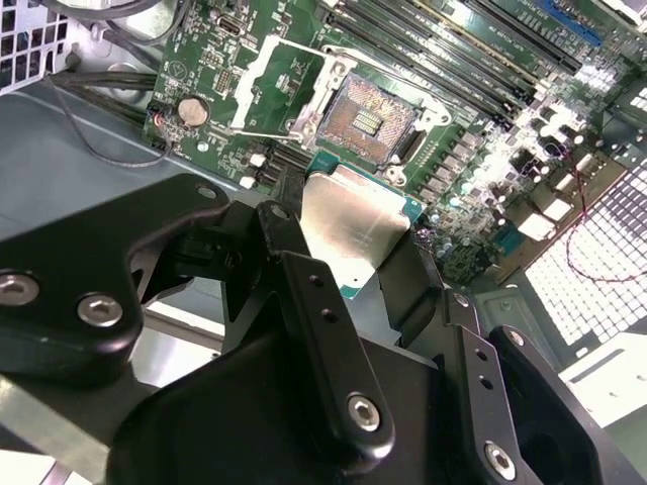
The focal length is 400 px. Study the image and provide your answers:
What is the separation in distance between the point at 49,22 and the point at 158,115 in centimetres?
7.8

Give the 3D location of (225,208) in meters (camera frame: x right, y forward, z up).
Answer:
(-0.026, 0.107, 0.009)

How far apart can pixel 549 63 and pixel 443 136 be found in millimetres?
79

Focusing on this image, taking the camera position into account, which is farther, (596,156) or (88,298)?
(596,156)

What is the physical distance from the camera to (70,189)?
227 millimetres

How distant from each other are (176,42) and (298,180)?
0.605ft

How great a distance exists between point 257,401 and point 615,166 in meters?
0.310

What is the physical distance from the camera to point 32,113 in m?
0.263

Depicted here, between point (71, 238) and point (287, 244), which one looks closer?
point (71, 238)

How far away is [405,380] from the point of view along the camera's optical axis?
0.086 metres

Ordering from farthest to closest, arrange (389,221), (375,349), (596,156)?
(596,156)
(389,221)
(375,349)

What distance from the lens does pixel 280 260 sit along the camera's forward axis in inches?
3.61

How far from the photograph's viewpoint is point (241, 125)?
24.3 cm

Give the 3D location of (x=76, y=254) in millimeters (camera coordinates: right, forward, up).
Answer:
(-43, 70, -2)

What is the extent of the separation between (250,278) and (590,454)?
0.085 m

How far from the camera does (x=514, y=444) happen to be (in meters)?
0.073

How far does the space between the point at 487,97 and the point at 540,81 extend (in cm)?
3.3

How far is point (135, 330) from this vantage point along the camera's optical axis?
63 millimetres

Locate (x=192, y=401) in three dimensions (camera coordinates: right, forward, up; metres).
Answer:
(-0.020, 0.061, -0.025)

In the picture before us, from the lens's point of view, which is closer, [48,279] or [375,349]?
[48,279]

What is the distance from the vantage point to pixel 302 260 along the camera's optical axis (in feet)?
0.308

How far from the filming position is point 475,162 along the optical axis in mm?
303

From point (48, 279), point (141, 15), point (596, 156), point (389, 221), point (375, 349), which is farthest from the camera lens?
point (596, 156)
